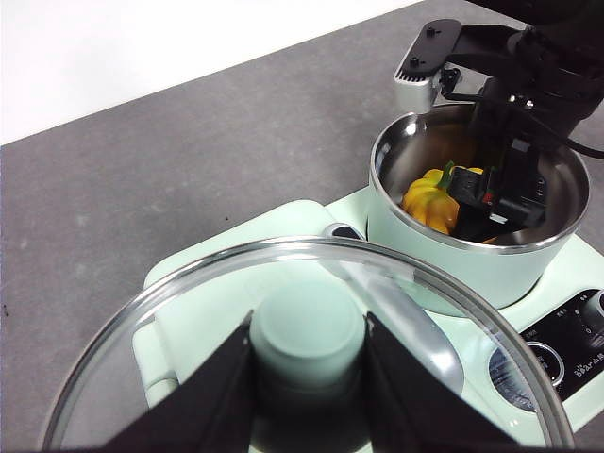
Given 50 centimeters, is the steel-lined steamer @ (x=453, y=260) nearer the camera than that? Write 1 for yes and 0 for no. 1
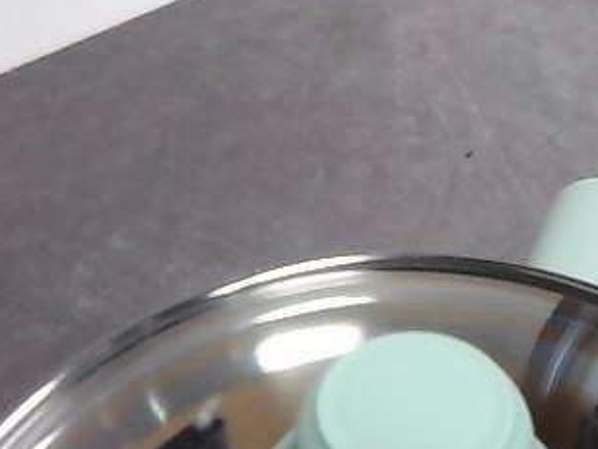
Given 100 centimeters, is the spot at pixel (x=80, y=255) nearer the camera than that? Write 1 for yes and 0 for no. 1
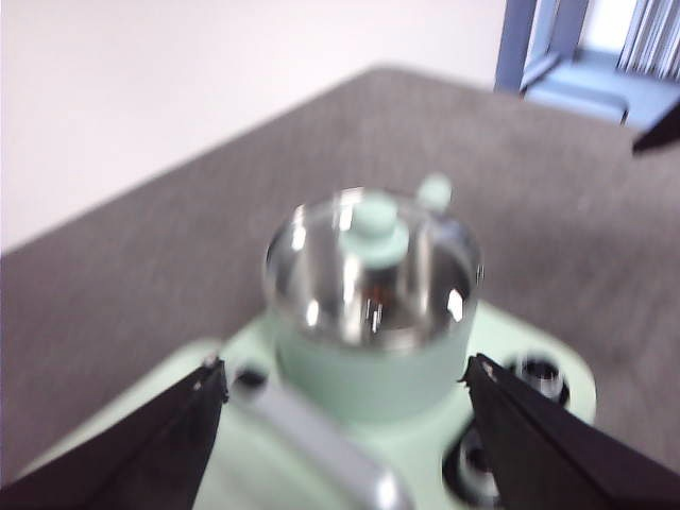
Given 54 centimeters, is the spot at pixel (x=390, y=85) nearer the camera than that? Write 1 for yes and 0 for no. 0
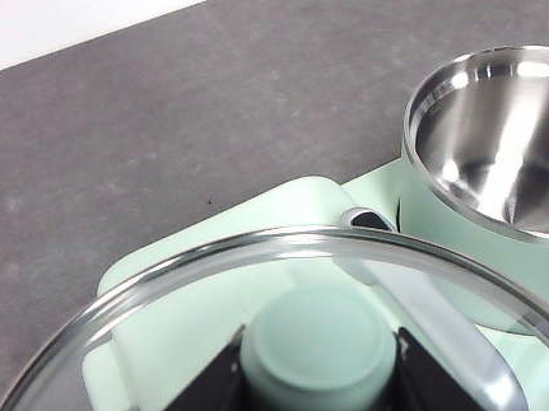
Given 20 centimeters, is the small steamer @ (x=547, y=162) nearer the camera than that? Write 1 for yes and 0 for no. 0
